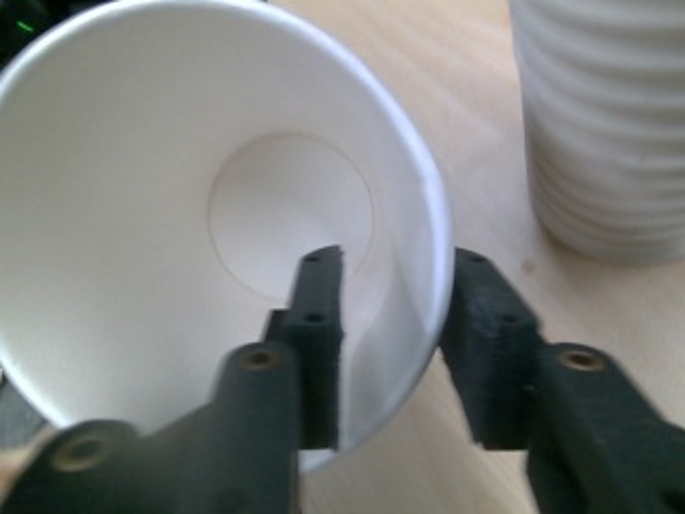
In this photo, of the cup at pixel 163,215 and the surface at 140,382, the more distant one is the cup at pixel 163,215.
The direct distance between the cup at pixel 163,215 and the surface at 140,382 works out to 6 cm.
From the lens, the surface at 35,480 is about 5 cm away.
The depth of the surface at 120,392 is 13 cm.
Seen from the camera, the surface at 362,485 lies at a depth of 21 cm.
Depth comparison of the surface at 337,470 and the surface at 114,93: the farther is the surface at 337,470.
